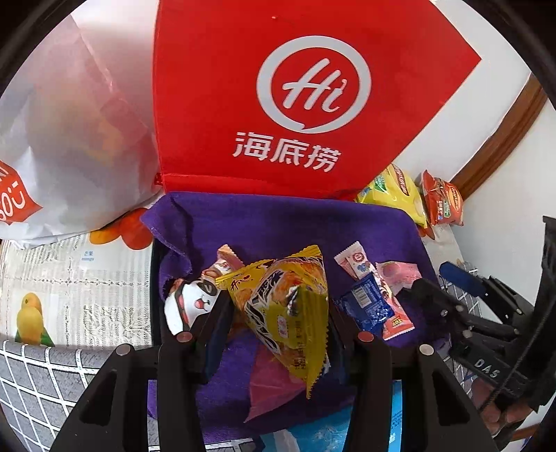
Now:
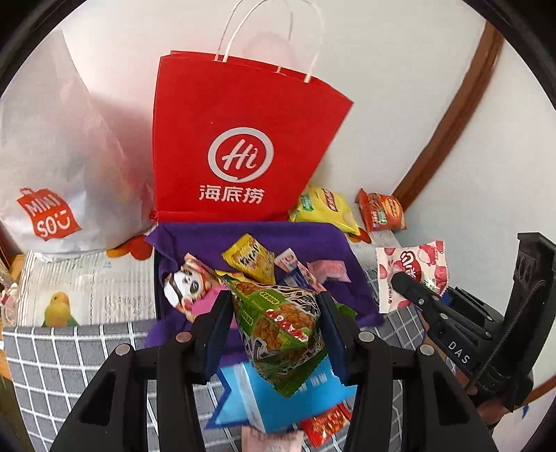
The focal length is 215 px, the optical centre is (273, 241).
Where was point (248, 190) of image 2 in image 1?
[317, 148]
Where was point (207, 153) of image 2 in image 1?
[256, 74]
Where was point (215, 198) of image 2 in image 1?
[261, 156]
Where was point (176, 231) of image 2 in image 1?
[191, 205]
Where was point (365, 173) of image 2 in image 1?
[433, 153]
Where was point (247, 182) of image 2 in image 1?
[318, 134]
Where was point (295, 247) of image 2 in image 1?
[365, 241]
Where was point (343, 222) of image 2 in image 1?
[414, 210]
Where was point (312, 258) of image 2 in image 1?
[383, 258]
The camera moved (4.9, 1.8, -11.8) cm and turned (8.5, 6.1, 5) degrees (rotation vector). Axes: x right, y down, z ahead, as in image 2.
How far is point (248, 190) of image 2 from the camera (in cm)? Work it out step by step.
Same point in image 1: (317, 148)
Lens distortion: too large to triangulate
Depth by eye ≈ 30.3 cm
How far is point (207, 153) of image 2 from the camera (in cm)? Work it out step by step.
Same point in image 1: (256, 74)
Lens distortion: too large to triangulate
Depth by eye ≈ 23.6 cm
